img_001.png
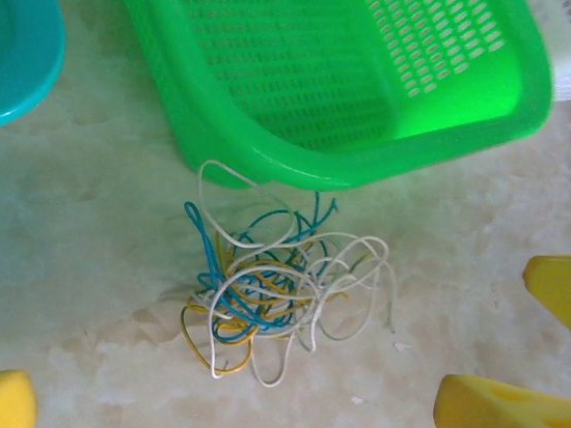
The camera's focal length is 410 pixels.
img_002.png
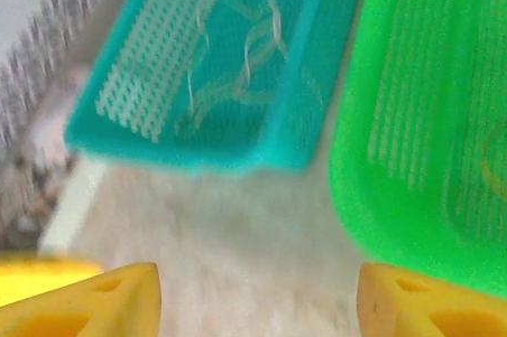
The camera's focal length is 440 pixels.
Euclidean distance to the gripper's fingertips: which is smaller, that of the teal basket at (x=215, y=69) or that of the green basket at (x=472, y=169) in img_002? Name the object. green basket
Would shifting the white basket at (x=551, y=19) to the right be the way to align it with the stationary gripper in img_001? No
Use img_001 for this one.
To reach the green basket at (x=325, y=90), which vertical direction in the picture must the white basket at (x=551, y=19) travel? down
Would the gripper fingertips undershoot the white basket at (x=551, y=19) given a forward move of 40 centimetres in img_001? No
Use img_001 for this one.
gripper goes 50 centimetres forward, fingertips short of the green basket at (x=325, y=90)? No
